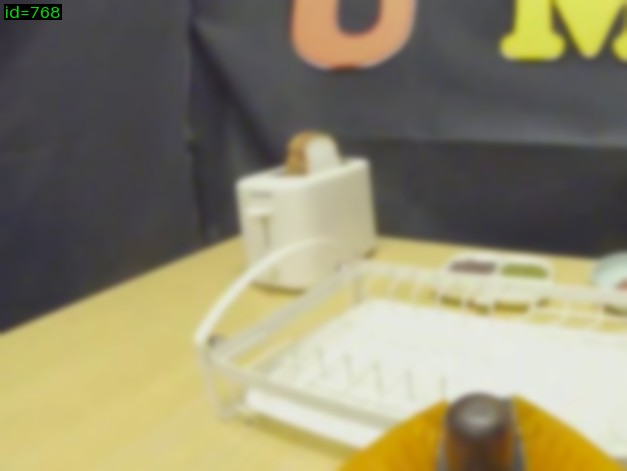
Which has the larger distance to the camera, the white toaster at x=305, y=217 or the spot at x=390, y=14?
the spot at x=390, y=14
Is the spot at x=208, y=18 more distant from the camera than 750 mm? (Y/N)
Y
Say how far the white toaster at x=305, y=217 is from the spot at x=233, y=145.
538 mm
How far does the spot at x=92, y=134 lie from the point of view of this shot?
935 mm
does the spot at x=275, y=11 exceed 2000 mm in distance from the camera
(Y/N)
N
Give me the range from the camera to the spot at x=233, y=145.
1070 mm
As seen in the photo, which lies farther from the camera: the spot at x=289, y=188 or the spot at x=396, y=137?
the spot at x=396, y=137
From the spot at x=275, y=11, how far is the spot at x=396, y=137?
428 mm
